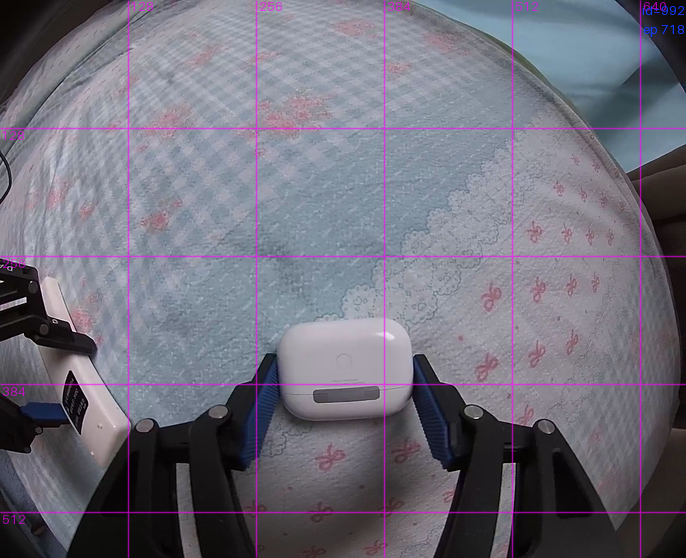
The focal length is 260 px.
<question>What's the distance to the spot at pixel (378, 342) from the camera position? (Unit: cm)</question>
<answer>The depth is 10.4 centimeters.</answer>
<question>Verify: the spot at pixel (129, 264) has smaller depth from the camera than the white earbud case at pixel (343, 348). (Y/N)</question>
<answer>N</answer>
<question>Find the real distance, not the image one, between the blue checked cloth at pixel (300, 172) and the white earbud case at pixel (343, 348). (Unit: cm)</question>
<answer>About 10.0 centimeters, straight-line.</answer>
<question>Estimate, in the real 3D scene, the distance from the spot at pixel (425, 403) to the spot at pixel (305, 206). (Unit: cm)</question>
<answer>Somewhere around 11.1 centimeters.</answer>
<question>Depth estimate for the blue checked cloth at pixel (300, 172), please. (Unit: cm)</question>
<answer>Depth: 13.7 centimeters.</answer>
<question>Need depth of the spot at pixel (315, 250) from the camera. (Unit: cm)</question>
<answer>Maybe 13.2 centimeters.</answer>
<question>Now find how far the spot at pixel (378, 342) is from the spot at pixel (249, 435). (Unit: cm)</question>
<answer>My estimate is 6.1 centimeters.</answer>
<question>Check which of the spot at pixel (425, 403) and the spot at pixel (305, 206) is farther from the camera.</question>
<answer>The spot at pixel (305, 206) sits farther back.</answer>
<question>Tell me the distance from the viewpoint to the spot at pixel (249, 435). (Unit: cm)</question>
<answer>It's 6.8 centimeters away.</answer>
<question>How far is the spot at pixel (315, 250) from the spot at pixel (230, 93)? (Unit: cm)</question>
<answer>My estimate is 15.3 centimeters.</answer>
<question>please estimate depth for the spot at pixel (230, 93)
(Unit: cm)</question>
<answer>It's 14.7 centimeters away.</answer>
